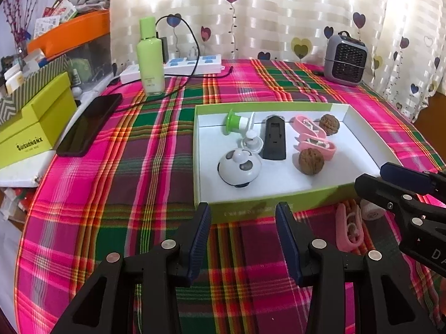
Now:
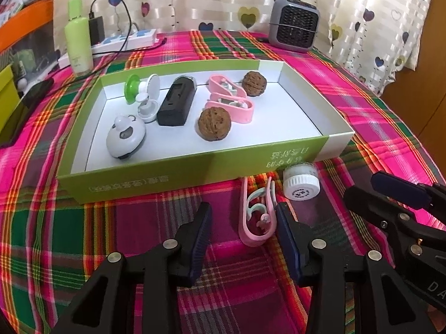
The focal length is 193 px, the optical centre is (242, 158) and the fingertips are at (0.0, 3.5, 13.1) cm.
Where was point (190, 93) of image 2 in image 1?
[284, 132]
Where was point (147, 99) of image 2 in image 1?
[255, 137]
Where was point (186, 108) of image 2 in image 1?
[284, 145]
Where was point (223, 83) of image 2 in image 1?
[306, 123]
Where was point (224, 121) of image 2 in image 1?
[320, 160]
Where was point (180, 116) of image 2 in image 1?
[282, 152]
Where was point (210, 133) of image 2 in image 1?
[311, 169]
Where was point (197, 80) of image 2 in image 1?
[285, 118]
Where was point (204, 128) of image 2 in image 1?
[305, 165]
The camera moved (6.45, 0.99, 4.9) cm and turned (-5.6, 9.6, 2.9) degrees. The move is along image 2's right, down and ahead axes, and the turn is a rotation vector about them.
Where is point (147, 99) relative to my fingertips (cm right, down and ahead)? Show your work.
Same point in image 1: (255, 137)
Lens distortion: too large to triangulate
Depth by eye ≈ 15.8 cm
Right of the camera ≈ -9.0 cm
Down from the camera ≈ -5.5 cm
From the fingertips = (right, down, depth) − fingertips = (-9.0, -5.5, 15.8) − (0.0, 3.5, 13.1) = (-9.0, -9.0, 2.7) cm
Between the fingers? no
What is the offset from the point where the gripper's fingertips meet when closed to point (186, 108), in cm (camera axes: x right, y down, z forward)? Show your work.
Same point in image 1: (284, 145)
Lens distortion: too large to triangulate
Depth by eye ≈ 17.1 cm
Right of the camera ≈ -5.3 cm
Down from the camera ≈ -4.7 cm
From the fingertips = (right, down, depth) − fingertips = (-5.3, -4.7, 17.1) − (0.0, 3.5, 13.1) = (-5.3, -8.2, 4.0) cm
Between the fingers? no
